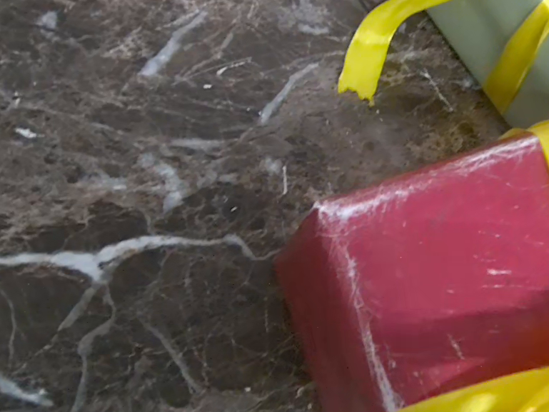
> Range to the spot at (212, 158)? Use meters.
0.218
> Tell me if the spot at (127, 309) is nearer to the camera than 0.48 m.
yes
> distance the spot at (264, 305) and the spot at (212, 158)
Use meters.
0.064
